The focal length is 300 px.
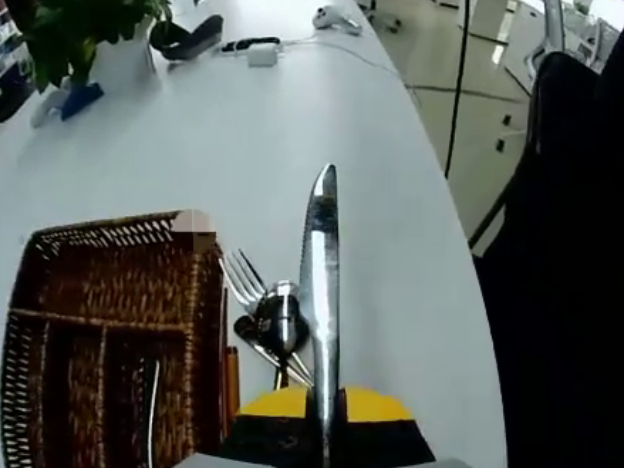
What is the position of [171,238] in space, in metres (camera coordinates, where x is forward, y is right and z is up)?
(0.264, -0.134, -0.004)

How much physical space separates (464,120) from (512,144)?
1.077 ft

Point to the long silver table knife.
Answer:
[320, 285]

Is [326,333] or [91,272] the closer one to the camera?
[326,333]

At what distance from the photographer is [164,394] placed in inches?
7.88

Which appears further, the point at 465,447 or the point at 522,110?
the point at 522,110

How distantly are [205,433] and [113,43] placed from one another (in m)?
0.618

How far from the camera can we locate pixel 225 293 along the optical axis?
9.96 inches

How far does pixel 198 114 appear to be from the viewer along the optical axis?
0.398m

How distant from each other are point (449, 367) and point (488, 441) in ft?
0.266

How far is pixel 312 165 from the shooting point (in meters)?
0.330

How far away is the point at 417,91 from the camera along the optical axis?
164.9 cm

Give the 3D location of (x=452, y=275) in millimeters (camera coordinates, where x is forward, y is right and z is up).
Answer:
(256, 131, -38)

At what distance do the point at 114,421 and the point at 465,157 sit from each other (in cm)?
161.3

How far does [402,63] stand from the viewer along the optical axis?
1857mm

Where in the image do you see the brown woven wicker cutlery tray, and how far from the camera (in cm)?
(84, 299), 24.3 cm

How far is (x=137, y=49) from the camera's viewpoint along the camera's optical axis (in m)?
0.444

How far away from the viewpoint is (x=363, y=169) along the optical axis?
32.5 cm

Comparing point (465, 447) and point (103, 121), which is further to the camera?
point (103, 121)
